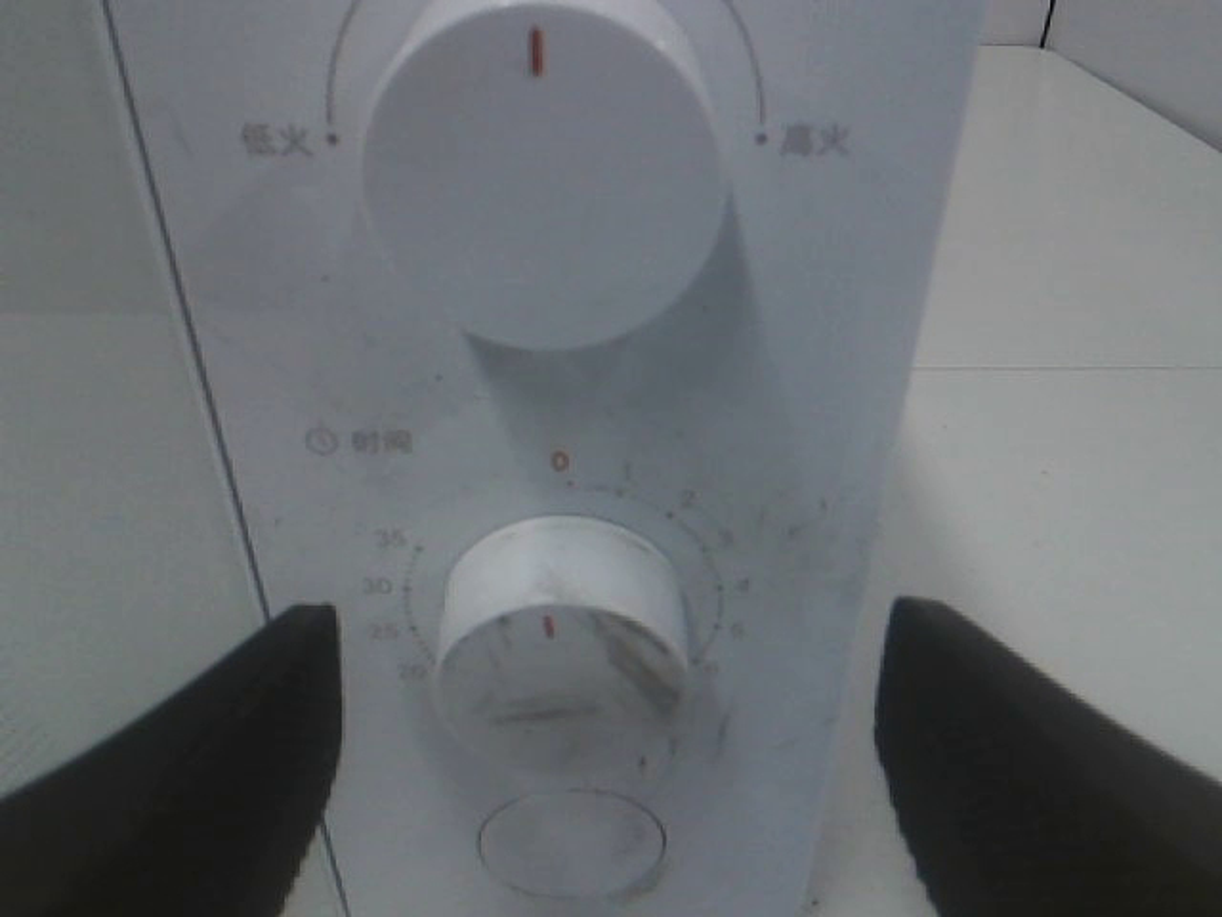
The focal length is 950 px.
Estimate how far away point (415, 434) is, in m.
0.13
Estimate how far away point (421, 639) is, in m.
0.15
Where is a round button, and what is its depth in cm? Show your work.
Location: (545, 182)
Edges: (363, 174), (722, 174)
Size in the image = 722 − 363 = 359 px
True size ≈ 3.6 cm
Distance = focal length × true size ÷ size in the image = 950 × 3.6 ÷ 359 = 9.5 cm
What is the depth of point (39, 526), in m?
0.14
